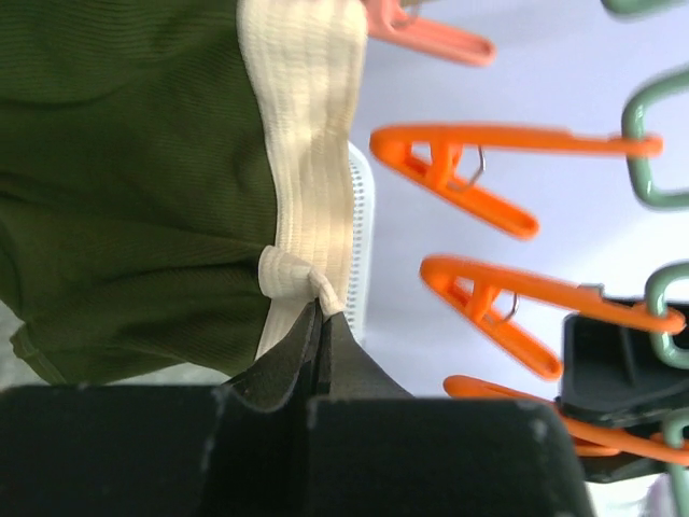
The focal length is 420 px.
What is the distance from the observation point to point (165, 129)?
0.526 ft

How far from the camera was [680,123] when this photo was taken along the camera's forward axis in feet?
1.776

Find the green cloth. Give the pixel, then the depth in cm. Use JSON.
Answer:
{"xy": [118, 163], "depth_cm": 16.3}

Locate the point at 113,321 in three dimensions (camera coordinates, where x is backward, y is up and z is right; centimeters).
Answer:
(-16.2, -2.3, -8.9)

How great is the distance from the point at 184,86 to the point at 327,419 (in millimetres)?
156

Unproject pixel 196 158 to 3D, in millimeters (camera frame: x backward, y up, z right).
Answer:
(-161, 39, -56)

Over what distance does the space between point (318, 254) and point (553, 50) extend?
612mm

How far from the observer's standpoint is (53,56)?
0.150 metres

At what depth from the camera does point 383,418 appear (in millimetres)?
32

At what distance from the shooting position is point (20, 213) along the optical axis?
6.56 inches

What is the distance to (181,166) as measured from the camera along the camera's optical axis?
6.36 inches

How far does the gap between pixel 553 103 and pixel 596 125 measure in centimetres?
6.7

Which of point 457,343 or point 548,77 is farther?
point 457,343

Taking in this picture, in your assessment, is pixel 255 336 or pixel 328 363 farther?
pixel 255 336

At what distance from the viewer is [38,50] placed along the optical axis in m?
0.149

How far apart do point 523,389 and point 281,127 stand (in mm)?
782

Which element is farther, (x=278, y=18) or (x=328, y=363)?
(x=278, y=18)

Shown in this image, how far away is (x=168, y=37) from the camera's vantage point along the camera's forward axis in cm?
14.7
